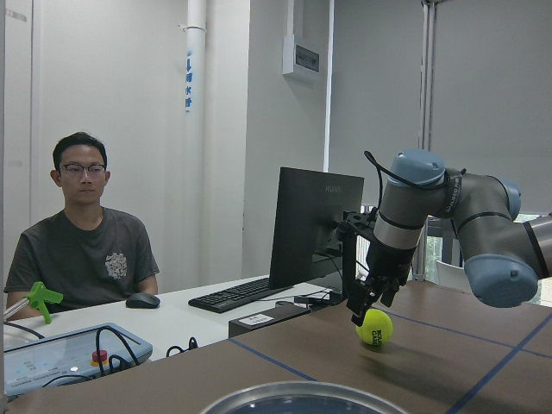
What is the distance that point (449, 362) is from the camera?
694mm

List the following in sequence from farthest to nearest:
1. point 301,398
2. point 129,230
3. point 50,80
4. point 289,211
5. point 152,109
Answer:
1. point 152,109
2. point 50,80
3. point 129,230
4. point 289,211
5. point 301,398

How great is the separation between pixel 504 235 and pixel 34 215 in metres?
2.35

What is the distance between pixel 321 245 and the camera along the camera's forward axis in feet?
3.88

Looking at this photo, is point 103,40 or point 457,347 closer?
point 457,347

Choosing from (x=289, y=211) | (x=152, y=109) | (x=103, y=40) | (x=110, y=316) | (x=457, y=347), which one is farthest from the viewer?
(x=152, y=109)

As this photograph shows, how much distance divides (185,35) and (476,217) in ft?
8.67

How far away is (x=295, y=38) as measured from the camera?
2529mm

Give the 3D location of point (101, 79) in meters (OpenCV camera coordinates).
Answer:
(-1.053, -0.778, 2.411)

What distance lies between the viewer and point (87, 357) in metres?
0.83

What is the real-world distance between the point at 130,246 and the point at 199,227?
105.3cm

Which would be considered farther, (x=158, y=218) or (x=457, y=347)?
(x=158, y=218)

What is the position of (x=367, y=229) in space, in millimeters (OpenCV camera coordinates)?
(162, 37, 707)

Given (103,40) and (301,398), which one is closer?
(301,398)

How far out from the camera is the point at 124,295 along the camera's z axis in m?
1.51

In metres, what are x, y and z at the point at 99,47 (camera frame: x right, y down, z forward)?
(-1.056, -0.964, 2.393)

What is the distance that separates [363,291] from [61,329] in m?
0.83

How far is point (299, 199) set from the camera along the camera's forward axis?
1064mm

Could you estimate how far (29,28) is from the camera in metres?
2.14

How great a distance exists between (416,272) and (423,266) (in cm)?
3.0

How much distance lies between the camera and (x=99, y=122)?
2419 millimetres

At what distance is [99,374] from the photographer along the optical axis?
2.523ft

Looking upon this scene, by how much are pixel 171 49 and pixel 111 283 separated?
1.82 meters
